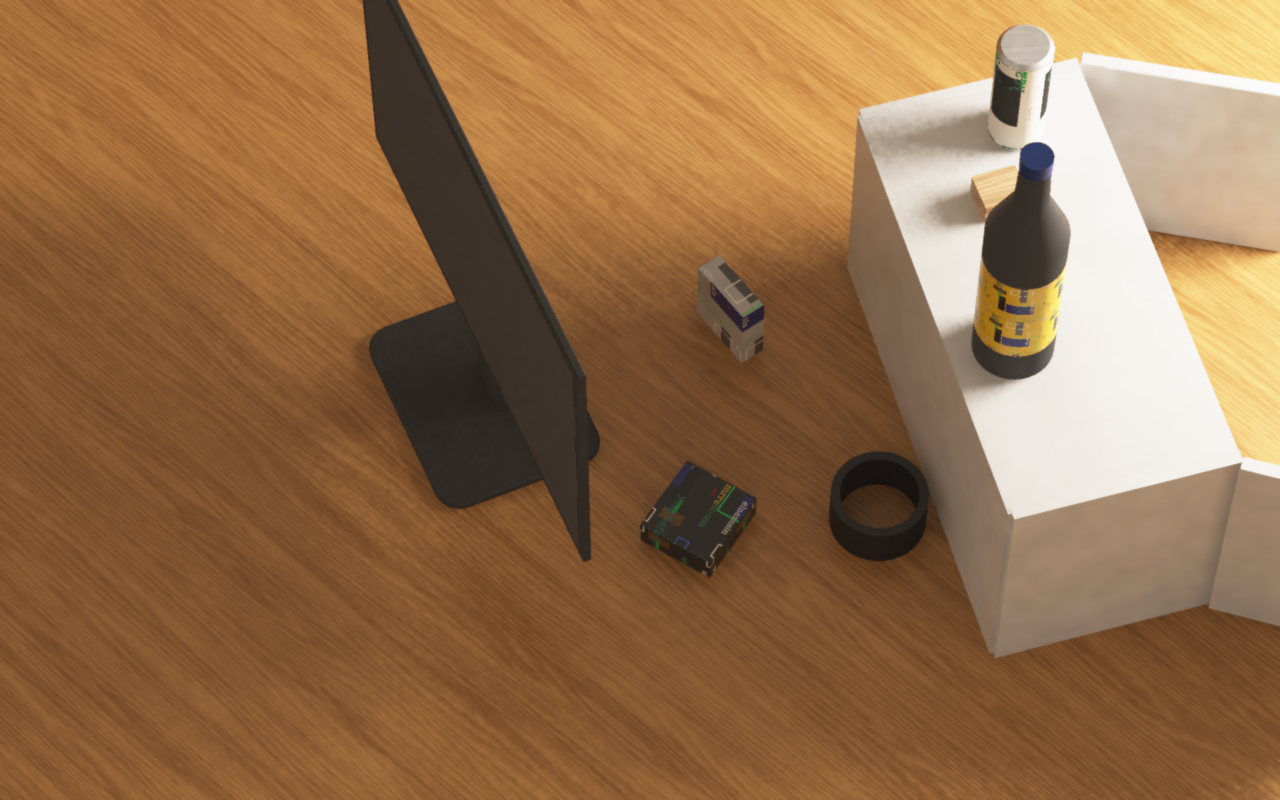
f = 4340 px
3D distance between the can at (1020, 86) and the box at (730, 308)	40 centimetres
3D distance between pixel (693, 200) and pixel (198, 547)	62 centimetres
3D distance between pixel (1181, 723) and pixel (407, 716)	72 centimetres
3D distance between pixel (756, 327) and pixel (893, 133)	26 centimetres
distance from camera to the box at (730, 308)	420 centimetres
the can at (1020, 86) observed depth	398 centimetres
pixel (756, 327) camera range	422 centimetres
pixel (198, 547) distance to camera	415 centimetres
